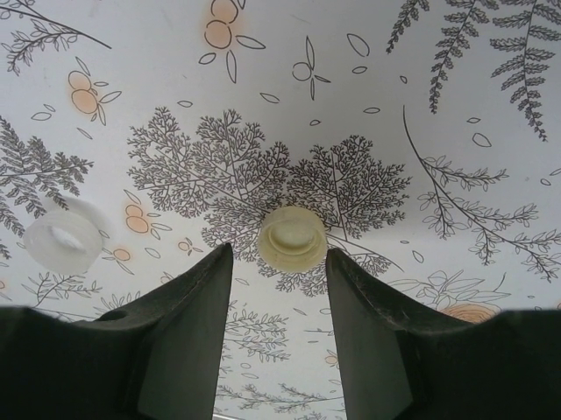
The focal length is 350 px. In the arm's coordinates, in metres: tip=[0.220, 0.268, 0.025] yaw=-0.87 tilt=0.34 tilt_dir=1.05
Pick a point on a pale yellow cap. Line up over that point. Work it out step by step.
Pale yellow cap: at (292, 236)
Going straight down, the gripper lands at: (280, 241)
Gap right in the image: about 0.006 m
Gap up in the image: about 0.002 m
Image right, in the arm's axes = (cos(yaw), sin(yaw)) = (cos(-0.87), sin(-0.87)) = (0.645, -0.764)
Image up, in the arm's axes = (-sin(yaw), cos(yaw)) = (0.764, 0.645)
Move = gap right * image right + gap up * image up = 0.006 * (0.645, -0.764) + 0.002 * (0.764, 0.645) = (0.005, -0.003) m
New position = tip + move = (0.220, 0.268) + (0.005, -0.003) = (0.225, 0.265) m
Distance to move = sqrt(0.005^2 + (-0.003)^2) = 0.006 m
Lined up already (within 0.02 m)? 0.006 < 0.02, so yes
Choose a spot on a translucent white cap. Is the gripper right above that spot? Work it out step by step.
Translucent white cap: at (63, 241)
Going straight down, the gripper lands at: (280, 241)
Gap right in the image: about -0.108 m
Gap up in the image: about -0.008 m
Image right, in the arm's axes = (cos(yaw), sin(yaw)) = (cos(-0.87), sin(-0.87)) = (0.645, -0.764)
Image up, in the arm's axes = (-sin(yaw), cos(yaw)) = (0.764, 0.645)
Move = gap right * image right + gap up * image up = -0.108 * (0.645, -0.764) + (-0.008) * (0.764, 0.645) = (-0.076, 0.077) m
New position = tip + move = (0.220, 0.268) + (-0.076, 0.077) = (0.144, 0.345) m
Distance to move = sqrt((-0.076)^2 + 0.077^2) = 0.108 m
Lined up (within 0.02 m)? 0.108 >= 0.02, so no
